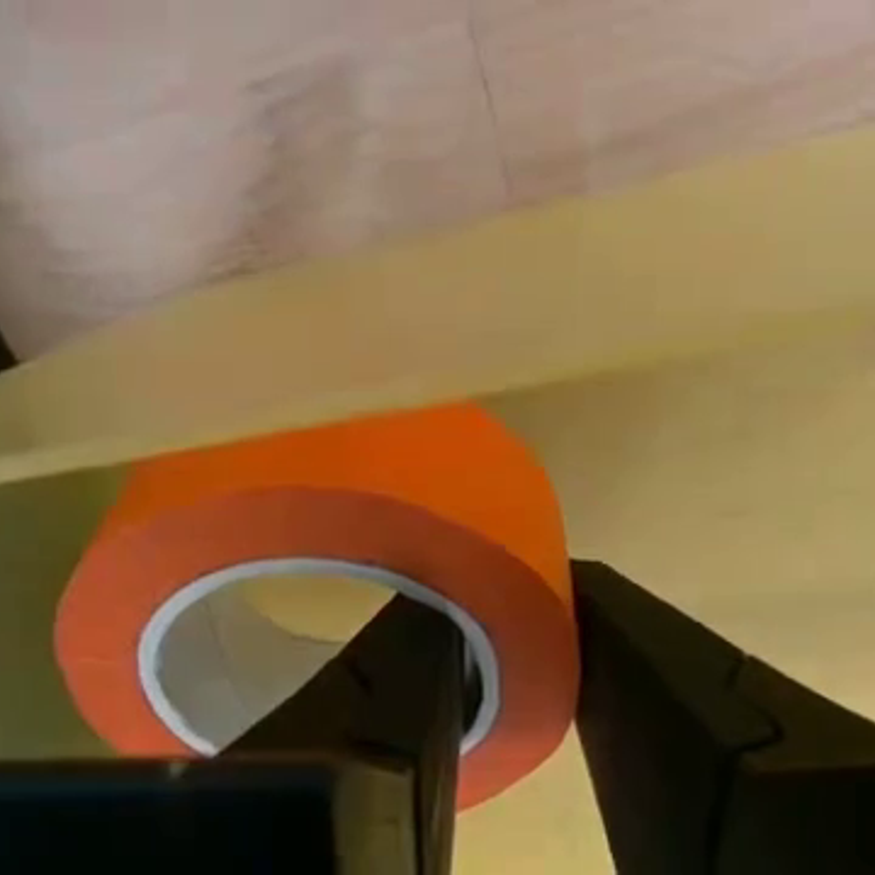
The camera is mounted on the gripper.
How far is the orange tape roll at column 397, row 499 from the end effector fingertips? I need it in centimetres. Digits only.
3.5
